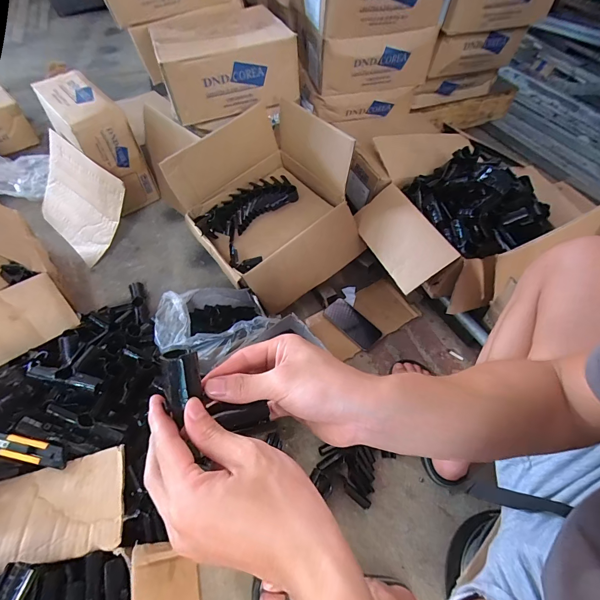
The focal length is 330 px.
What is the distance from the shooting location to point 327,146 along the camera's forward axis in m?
0.757

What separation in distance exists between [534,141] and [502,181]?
928 millimetres

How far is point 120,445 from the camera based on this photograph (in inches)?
21.16

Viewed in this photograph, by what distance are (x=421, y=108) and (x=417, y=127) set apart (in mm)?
61

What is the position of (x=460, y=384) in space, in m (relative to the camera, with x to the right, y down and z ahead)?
(0.140, 0.074, 0.291)

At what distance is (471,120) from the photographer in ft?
3.913

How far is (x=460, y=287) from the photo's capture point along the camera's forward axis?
0.709m

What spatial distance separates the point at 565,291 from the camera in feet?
1.401

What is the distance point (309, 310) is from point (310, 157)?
38.8 cm

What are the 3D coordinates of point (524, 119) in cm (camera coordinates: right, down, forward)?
(95.2, -76.4, 140.7)

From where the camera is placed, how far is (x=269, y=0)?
46.47 inches

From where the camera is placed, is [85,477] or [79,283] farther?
[79,283]

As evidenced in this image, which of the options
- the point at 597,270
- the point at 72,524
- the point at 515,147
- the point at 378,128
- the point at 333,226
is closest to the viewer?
the point at 597,270

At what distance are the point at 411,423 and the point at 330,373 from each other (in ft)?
0.249

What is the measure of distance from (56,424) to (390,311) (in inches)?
28.95

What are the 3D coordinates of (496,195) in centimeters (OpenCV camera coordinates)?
(40.7, -21.7, 68.8)

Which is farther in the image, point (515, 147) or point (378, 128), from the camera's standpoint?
point (515, 147)

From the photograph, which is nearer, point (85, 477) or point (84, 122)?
point (85, 477)

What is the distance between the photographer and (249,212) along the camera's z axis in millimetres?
870

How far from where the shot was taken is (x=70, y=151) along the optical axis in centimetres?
89.5

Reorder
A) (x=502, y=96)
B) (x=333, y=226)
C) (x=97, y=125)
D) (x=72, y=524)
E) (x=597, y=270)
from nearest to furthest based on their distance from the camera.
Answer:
(x=597, y=270), (x=72, y=524), (x=333, y=226), (x=97, y=125), (x=502, y=96)

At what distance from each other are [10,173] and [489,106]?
5.284 ft

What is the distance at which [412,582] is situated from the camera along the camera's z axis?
0.552m
